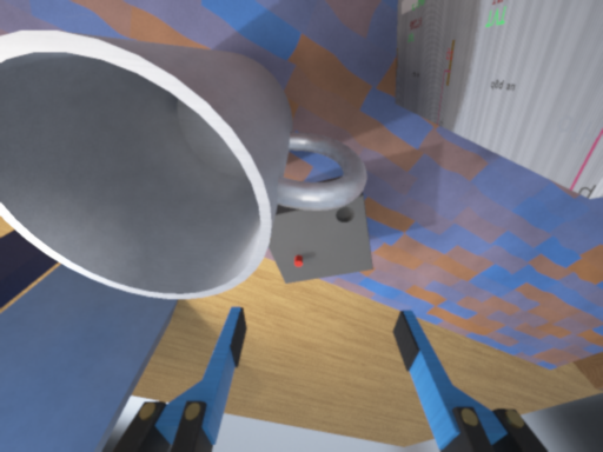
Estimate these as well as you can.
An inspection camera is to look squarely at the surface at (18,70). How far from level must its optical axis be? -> approximately 0 degrees
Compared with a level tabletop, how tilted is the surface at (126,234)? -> approximately 90 degrees
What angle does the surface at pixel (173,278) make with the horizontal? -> approximately 90 degrees
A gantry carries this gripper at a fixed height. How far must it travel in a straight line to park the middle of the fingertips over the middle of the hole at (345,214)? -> approximately 1.3 inches
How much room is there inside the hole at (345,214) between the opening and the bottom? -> approximately 0.2 inches
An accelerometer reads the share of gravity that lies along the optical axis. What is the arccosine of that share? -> approximately 36 degrees
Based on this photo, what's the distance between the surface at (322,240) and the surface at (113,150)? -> approximately 4.9 inches
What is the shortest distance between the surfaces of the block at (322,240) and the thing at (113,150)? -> approximately 0.6 inches
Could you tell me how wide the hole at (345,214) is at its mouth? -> approximately 0.5 inches
